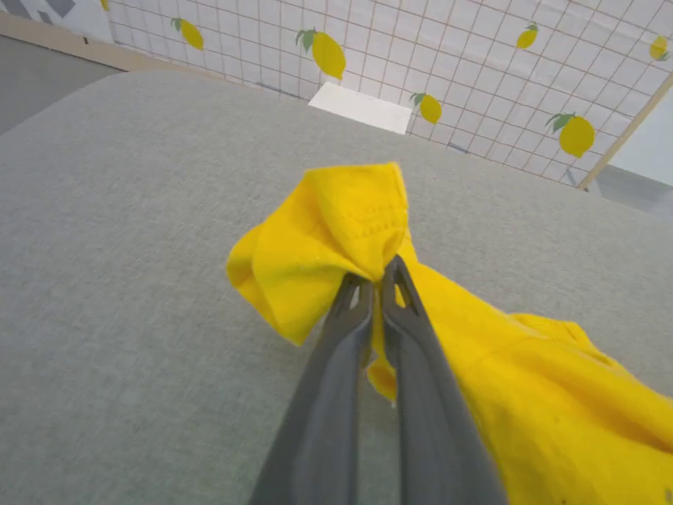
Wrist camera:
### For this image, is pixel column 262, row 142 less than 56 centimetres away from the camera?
Yes

